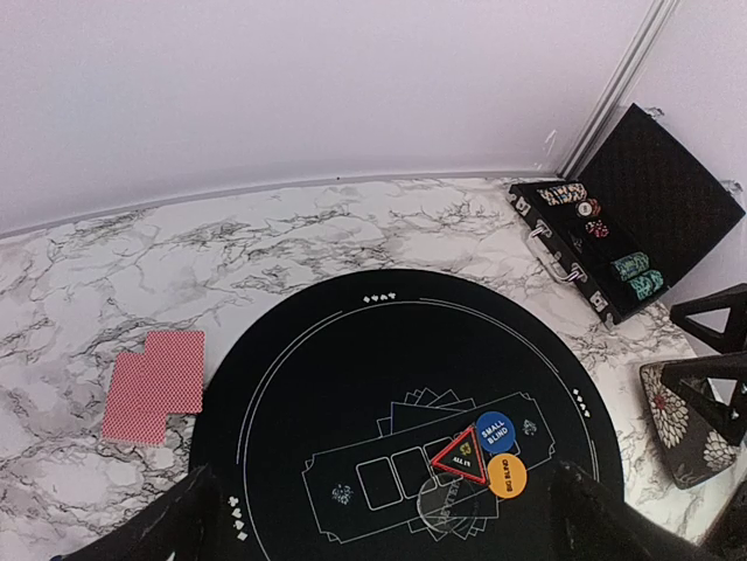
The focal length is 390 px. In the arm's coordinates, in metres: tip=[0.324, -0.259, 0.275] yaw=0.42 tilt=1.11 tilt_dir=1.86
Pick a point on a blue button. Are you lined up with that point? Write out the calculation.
Blue button: pixel (496, 433)
Going straight down, the gripper lands at: (310, 532)
Error right in the image ≈ 0.190 m
Error up in the image ≈ 0.104 m
Image right, in the arm's axes = (cos(yaw), sin(yaw)) = (cos(0.42), sin(0.42)) = (0.913, 0.408)
Image up, in the arm's axes = (-sin(yaw), cos(yaw)) = (-0.408, 0.913)
Move = error right × image right + error up × image up = 0.190 × (0.913, 0.408) + 0.104 × (-0.408, 0.913) = (0.131, 0.172) m
New position = tip + move = (0.324, -0.259) + (0.131, 0.172) = (0.455, -0.087) m
Distance to move = √(0.131² + 0.172²) = 0.216 m
Lined up (within 0.02 m)? 0.216 ≥ 0.02, so no
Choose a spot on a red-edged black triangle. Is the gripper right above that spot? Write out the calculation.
Red-edged black triangle: pixel (460, 458)
Going straight down, the gripper lands at: (310, 532)
Error right in the image ≈ 0.144 m
Error up in the image ≈ 0.076 m
Image right, in the arm's axes = (cos(yaw), sin(yaw)) = (cos(0.42), sin(0.42)) = (0.913, 0.408)
Image up, in the arm's axes = (-sin(yaw), cos(yaw)) = (-0.408, 0.913)
Move = error right × image right + error up × image up = 0.144 × (0.913, 0.408) + 0.076 × (-0.408, 0.913) = (0.100, 0.128) m
New position = tip + move = (0.324, -0.259) + (0.100, 0.128) = (0.424, -0.131) m
Distance to move = √(0.100² + 0.128²) = 0.162 m
Lined up (within 0.02 m)? 0.162 ≥ 0.02, so no
